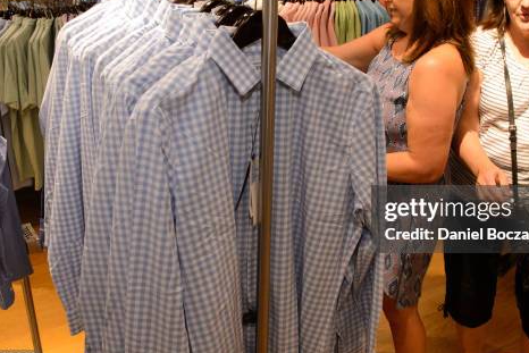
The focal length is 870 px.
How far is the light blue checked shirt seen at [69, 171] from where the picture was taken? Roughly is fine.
7 ft, roughly.

